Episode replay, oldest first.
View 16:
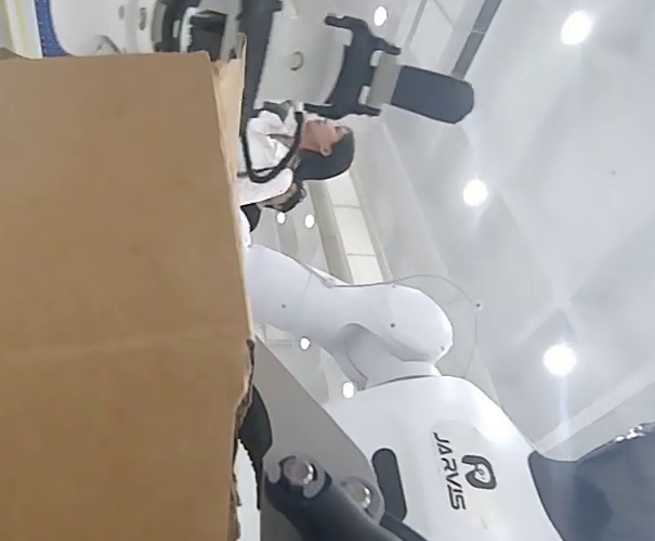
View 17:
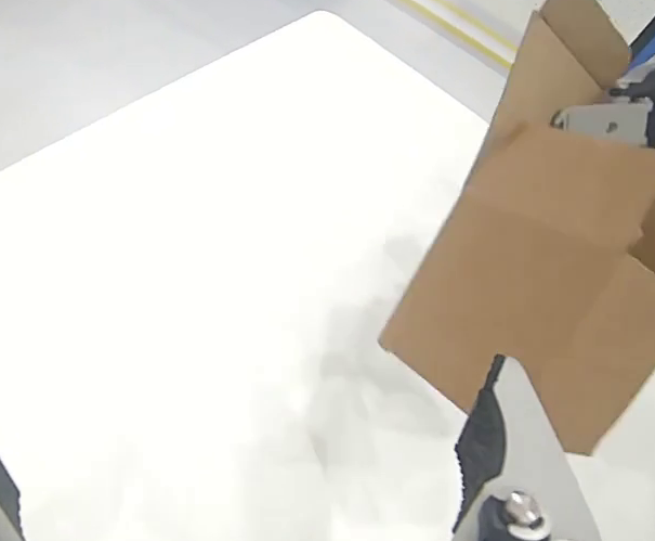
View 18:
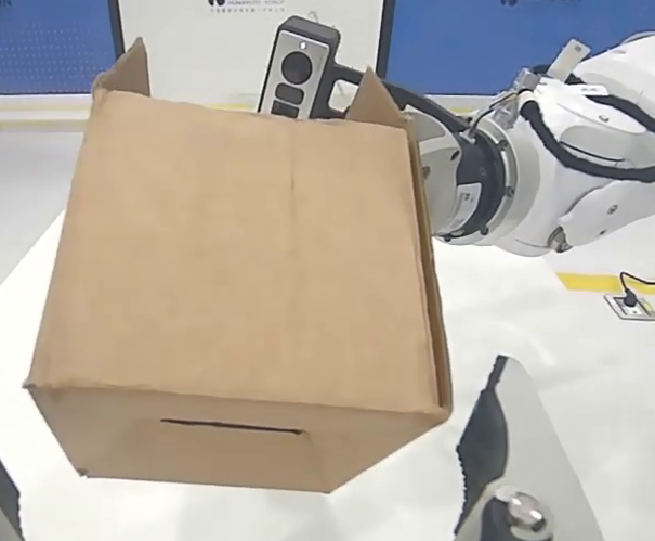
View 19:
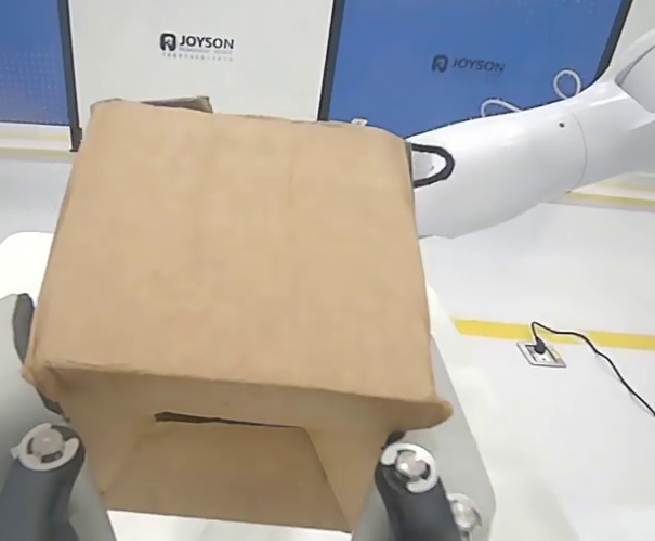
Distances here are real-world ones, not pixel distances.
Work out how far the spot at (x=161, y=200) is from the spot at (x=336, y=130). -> Roughly 0.05 metres in a straight line.
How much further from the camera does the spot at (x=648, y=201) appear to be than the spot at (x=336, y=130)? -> Looks like 3.37 metres.
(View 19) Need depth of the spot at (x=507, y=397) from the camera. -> 1.59 metres, roughly.
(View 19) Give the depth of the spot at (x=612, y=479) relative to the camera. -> About 1.36 metres.
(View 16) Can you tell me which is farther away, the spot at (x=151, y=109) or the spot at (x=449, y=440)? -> The spot at (x=449, y=440) sits farther back.
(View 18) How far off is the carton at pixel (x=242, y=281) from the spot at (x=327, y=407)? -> It comes to 0.03 metres.
